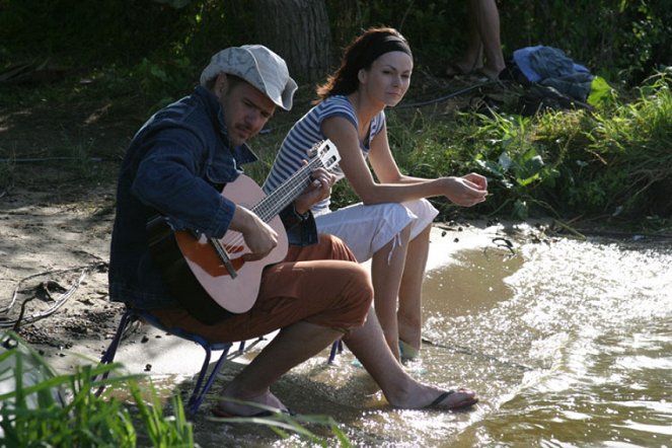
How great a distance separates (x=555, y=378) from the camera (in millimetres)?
6750

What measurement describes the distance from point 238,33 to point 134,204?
41.2 ft

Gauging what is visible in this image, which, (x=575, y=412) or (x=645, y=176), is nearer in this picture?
(x=575, y=412)

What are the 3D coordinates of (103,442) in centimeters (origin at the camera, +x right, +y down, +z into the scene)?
(-46, 44, 313)

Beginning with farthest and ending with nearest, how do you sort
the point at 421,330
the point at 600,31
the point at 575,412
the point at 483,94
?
the point at 600,31, the point at 483,94, the point at 421,330, the point at 575,412

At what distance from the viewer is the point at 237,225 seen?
4785 millimetres

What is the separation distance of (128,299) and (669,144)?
7274mm

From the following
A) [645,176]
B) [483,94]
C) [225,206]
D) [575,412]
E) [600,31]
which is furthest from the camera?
[600,31]

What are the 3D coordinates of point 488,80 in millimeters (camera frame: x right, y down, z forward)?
(1553, -1465, 16047)

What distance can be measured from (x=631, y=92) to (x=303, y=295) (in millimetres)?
10456

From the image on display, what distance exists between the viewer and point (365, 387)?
21.0 feet

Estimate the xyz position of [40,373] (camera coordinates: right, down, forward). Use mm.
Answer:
(-696, 352, 3695)

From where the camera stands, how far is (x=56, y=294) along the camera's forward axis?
23.7 feet

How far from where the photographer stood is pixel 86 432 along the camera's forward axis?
3.05 metres

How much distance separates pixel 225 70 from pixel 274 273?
2.36ft

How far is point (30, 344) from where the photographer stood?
6.25 metres

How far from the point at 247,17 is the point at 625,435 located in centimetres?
1196

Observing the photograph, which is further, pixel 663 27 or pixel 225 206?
pixel 663 27

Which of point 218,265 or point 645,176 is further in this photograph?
point 645,176

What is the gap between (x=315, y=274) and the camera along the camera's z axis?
539cm

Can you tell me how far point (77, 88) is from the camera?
1681cm

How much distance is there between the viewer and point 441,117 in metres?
14.5

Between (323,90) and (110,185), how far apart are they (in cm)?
415
